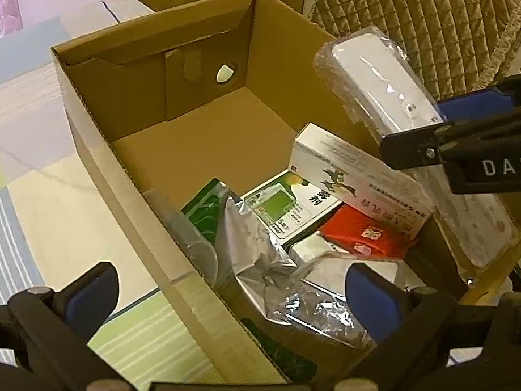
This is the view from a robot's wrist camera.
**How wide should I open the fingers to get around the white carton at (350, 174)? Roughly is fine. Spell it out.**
four centimetres

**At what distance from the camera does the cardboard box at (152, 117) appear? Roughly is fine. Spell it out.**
forty-three centimetres

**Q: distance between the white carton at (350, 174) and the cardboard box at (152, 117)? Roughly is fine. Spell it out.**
twenty-one centimetres

